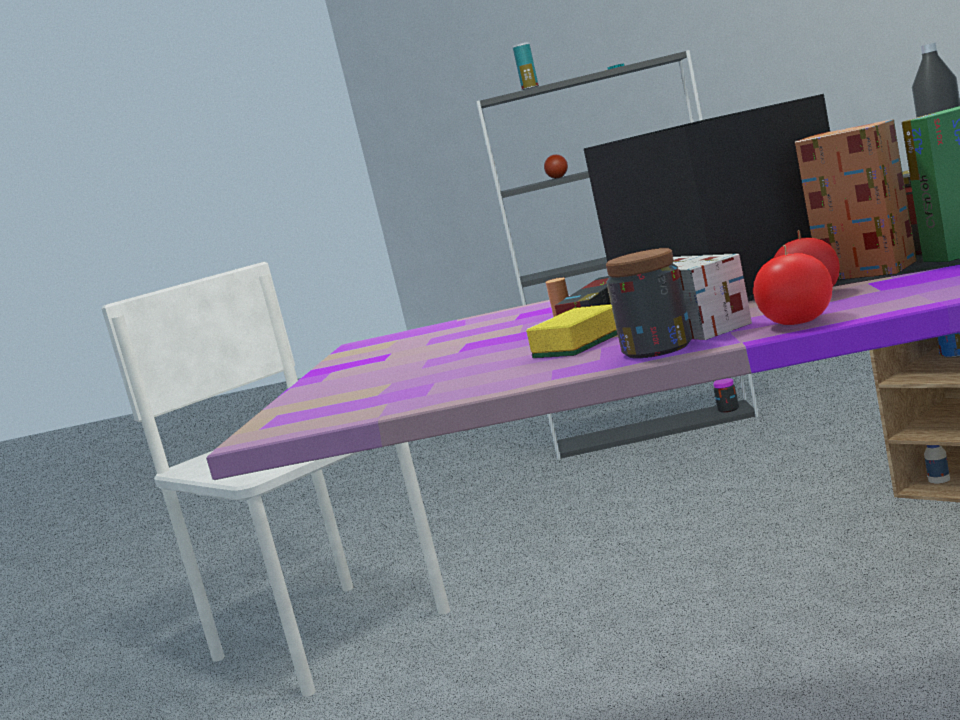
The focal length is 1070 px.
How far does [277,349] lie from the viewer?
2.604m

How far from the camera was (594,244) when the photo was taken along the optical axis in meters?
5.410

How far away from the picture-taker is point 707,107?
15.457 ft

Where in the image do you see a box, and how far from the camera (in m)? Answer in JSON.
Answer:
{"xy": [858, 198], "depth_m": 1.256}

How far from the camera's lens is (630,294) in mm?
1110

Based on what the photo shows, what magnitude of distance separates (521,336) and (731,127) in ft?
1.243

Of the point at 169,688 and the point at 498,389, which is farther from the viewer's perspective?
the point at 169,688

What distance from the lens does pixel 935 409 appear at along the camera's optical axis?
2591 millimetres

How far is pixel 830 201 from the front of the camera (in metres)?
1.278

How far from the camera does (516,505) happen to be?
3065 mm

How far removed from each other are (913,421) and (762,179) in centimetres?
144.3

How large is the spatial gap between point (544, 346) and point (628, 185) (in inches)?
13.11

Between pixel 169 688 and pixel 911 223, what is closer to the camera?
pixel 911 223

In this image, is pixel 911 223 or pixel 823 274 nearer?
pixel 823 274

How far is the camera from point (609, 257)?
62.39 inches

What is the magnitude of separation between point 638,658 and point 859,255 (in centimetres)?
102.7

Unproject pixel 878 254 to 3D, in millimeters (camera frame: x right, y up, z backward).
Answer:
(468, 124, -1259)

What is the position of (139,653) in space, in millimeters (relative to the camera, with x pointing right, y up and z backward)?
(-834, -718, -2627)
